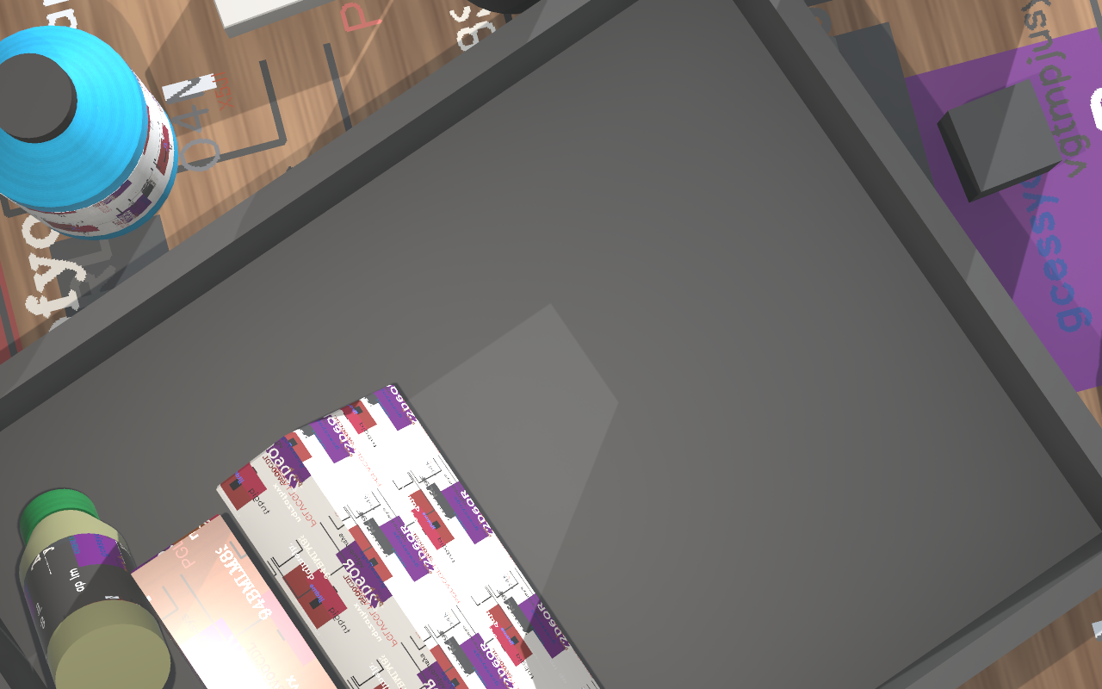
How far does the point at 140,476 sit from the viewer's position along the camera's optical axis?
47.61 inches

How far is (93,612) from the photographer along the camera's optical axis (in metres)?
1.092

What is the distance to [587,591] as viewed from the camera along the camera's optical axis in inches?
47.47

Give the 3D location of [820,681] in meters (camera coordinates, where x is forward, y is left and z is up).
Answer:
(1.203, -0.106, -0.133)

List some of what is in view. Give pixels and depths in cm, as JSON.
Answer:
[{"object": "bottle", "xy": [81, 135], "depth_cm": 109.1}]

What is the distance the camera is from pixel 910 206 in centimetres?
115.0

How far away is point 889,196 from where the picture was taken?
117.7 centimetres

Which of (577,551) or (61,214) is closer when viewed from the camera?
(61,214)

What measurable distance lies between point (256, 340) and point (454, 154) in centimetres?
10.8

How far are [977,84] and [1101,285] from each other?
3.71 inches

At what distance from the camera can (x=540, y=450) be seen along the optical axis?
3.970 ft

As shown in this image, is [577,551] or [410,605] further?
[577,551]

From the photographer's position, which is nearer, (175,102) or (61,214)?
(61,214)

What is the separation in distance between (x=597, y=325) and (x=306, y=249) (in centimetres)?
12.0

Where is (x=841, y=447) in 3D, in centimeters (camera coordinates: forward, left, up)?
(121.0, -11.5, -4.1)

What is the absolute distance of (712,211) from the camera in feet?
3.995

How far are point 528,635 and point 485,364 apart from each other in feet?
0.375

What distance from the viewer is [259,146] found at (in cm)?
122.3
